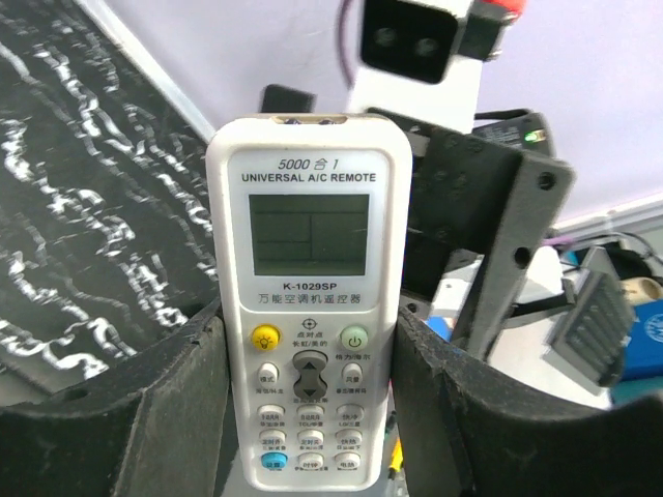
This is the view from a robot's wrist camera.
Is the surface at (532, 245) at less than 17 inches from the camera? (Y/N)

Y

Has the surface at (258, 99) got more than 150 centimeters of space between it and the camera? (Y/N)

N

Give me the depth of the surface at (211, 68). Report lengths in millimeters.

673 millimeters or so.

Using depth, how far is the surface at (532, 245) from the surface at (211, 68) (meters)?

About 0.619 meters apart.

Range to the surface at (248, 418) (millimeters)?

About 142 millimeters from the camera.

